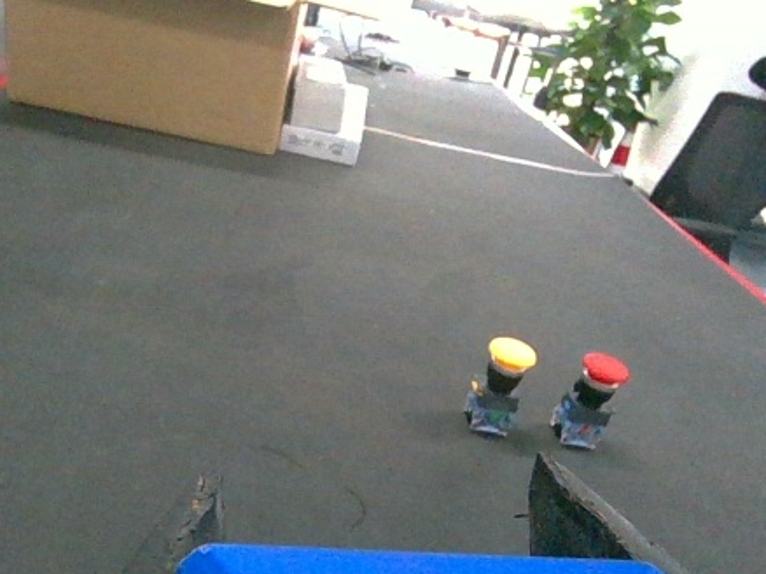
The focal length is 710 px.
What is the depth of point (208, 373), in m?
0.604
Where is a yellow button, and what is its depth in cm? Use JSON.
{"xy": [511, 354], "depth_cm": 56.4}
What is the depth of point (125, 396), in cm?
55.6
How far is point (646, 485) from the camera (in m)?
0.579
